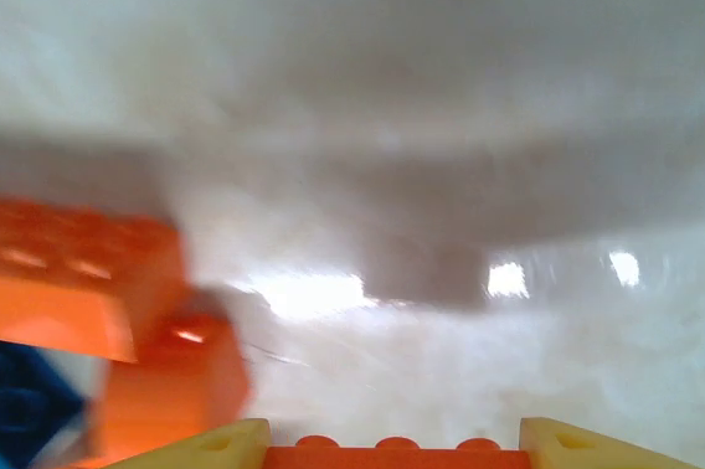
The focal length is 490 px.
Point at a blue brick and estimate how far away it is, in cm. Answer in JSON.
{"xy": [31, 402], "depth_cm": 15.3}
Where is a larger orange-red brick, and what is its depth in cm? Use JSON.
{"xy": [83, 282], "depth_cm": 10.3}
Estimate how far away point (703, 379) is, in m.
0.13
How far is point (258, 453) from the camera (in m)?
0.08
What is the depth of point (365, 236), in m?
0.12
